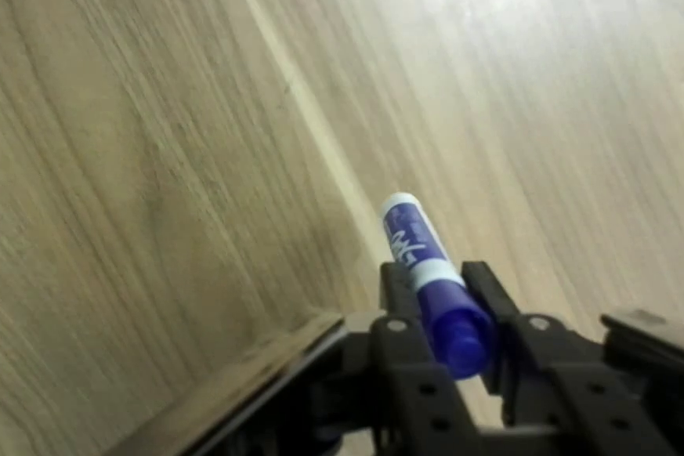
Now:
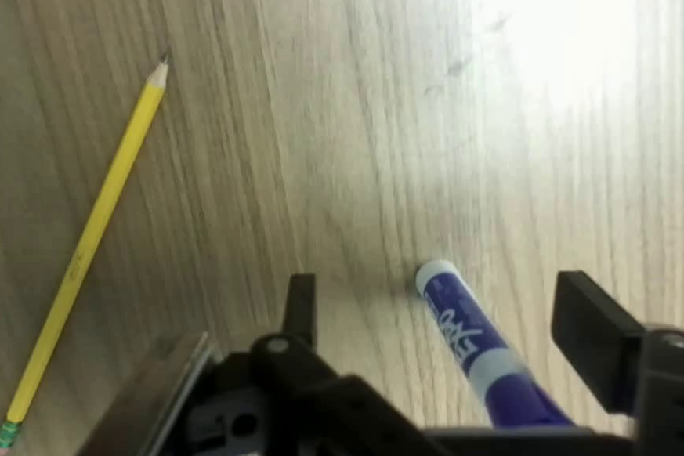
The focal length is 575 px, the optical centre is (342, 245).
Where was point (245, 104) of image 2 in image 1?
out of view
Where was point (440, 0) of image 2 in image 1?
out of view
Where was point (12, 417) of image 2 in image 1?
out of view
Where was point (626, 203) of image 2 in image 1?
out of view
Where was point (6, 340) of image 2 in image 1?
out of view
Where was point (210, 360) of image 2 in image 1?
on the gripper
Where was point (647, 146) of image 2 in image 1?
out of view
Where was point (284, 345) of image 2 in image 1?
on the gripper
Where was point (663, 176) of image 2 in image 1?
out of view
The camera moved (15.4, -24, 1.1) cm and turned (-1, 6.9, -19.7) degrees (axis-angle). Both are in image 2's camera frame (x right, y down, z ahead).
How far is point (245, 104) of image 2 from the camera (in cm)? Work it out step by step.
Match in image 1: out of view, so can't triangulate
Depth ~ 22.2 cm
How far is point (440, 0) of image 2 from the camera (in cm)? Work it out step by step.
Match in image 1: out of view, so can't triangulate
Depth ~ 21.2 cm
